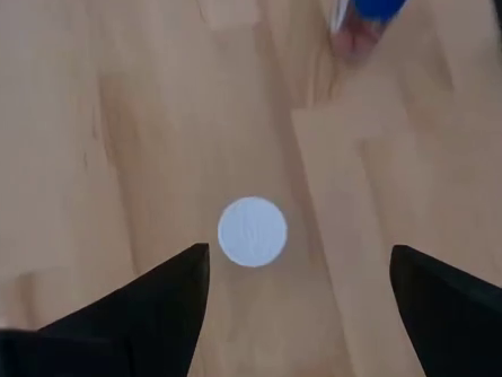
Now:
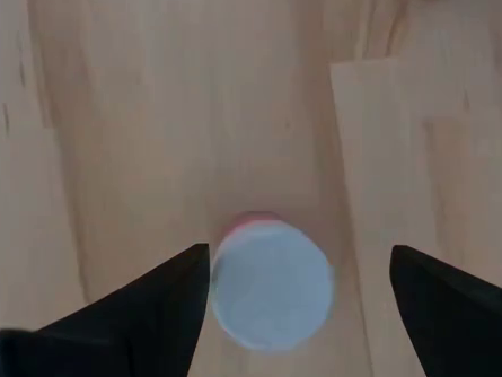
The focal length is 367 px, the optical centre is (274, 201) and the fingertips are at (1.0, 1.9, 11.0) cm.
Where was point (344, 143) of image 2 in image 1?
[305, 161]
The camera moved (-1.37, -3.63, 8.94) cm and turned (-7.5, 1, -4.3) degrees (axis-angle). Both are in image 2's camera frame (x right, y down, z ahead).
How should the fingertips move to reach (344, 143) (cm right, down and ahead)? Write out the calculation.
In image 1: (305, 161)
Lens distortion: small
With the camera's turn undone = (305, 161) rotated by (7.5, -1, 4.3) degrees = (304, 114)
Shift in x = 304 - 344 = -40 px
Pixels from centre = 304 - 274 = 30 px
Depth = (focal length × move right - pixels from centre × move ahead) / shift = (367 × (-1.37) - 30 × 8.94) / (-40) = (-502.79 - 268.2) / (-40) = -770.99 / (-40) = 19.3 cm
Right of the camera = (x - centre x) × depth / focal length = (344 - 274) × 19.3 / 367 = 3.7 cm
Down from the camera = (y - centre y) × depth / focal length = (143 - 201) × 19.3 / 367 = -3.1 cm
From the fingertips = (right, down, depth) - fingertips = (3.7, -3.1, 19.3) - (1.0, 1.9, 11.0) = (2.7, -5.0, 8.3) cm
Between the fingers? no
